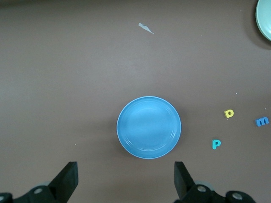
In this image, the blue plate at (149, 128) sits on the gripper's right.
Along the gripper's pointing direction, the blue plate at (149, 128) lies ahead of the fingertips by 353 mm.
